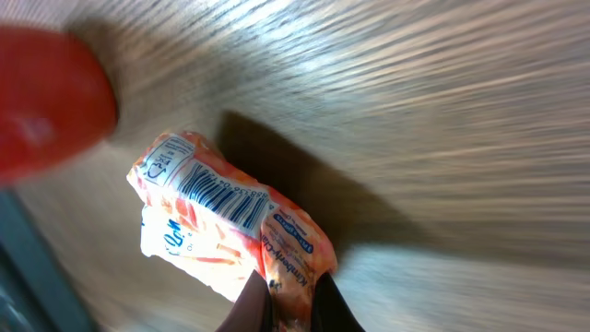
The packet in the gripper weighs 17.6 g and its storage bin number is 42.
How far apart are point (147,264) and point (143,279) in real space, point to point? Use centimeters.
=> ~2.6 cm
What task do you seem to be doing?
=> I seem to be picking up or putting down a small printed packet on a wood-grained surface.
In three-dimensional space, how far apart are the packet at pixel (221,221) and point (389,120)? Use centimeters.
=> ~5.4 cm
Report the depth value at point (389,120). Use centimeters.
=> ~7.8 cm
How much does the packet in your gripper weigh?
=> 17.6 g
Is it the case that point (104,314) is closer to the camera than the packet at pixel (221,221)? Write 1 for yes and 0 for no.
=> 0
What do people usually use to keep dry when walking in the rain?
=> An umbrella or raincoat
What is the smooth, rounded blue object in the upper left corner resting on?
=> The rounded object in the upper left is red, not blue, and it seems to be on the wood-grained surface.
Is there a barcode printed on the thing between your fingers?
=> Yes, a barcode is printed on it.
